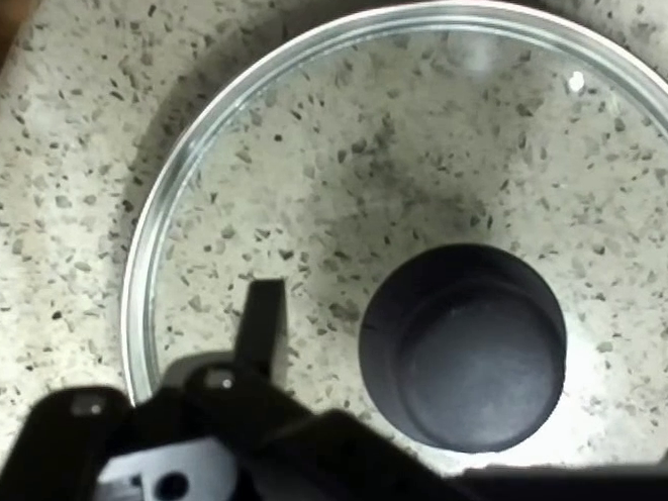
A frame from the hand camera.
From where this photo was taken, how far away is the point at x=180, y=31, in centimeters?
21.7 cm
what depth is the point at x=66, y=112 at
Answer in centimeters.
21.9 cm
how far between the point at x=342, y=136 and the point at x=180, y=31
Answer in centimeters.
5.6 cm
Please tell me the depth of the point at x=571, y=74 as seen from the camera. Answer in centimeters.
22.2 cm
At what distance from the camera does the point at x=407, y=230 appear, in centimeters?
22.7 cm
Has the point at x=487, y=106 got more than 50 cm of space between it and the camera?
No
